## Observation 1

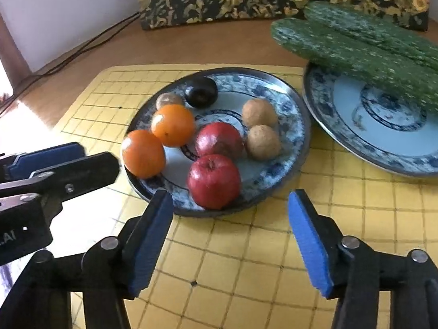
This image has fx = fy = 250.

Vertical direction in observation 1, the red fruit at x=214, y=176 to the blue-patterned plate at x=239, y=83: up.
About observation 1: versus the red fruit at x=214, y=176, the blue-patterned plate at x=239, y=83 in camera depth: farther
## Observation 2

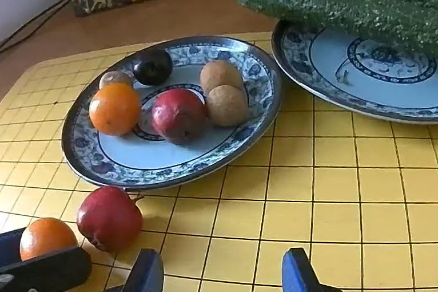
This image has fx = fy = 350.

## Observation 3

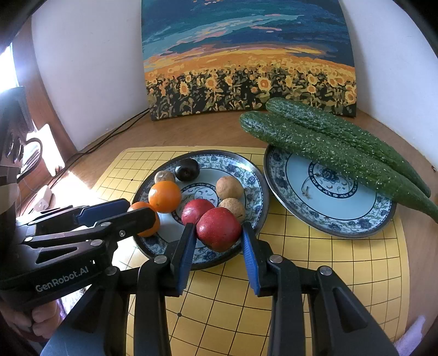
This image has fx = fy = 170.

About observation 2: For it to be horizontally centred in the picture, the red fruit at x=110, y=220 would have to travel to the right.
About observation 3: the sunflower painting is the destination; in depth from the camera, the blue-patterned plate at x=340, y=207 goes farther
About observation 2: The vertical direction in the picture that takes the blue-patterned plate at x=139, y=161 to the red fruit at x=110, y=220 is down.
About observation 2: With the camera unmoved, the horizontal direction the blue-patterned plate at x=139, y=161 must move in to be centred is right.
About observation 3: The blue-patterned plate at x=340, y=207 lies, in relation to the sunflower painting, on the right side of it in the image.
